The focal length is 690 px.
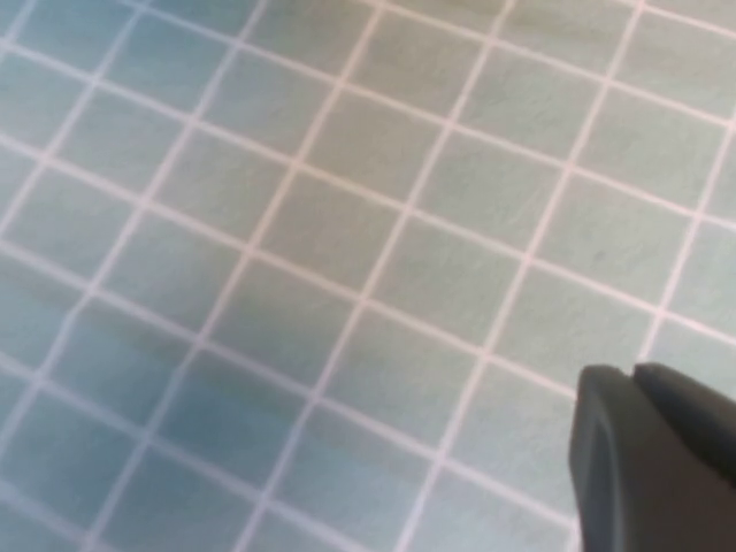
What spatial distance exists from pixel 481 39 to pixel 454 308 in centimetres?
11.5

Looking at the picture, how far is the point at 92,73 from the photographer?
0.299m

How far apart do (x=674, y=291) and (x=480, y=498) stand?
0.100m

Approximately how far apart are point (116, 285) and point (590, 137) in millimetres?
191

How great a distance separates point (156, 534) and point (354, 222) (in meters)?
0.131

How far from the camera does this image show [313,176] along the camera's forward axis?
0.275m

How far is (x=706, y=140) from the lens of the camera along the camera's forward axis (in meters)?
0.263

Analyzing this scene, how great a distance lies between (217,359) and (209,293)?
26 millimetres

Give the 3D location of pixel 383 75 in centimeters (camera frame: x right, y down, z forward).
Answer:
(1.0, -8.6, 28.6)

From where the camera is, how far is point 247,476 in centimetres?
24.2

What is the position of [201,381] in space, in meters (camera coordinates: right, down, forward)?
(-0.057, 0.036, 0.254)

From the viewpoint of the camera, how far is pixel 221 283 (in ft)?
0.869

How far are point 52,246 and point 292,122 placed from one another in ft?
0.352

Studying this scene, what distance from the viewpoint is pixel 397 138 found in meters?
0.276

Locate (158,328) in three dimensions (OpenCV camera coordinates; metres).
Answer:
(-0.075, 0.017, 0.262)

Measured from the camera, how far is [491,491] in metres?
0.233

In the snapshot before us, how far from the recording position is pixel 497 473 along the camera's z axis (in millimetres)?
234

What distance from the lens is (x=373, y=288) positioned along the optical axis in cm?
25.9
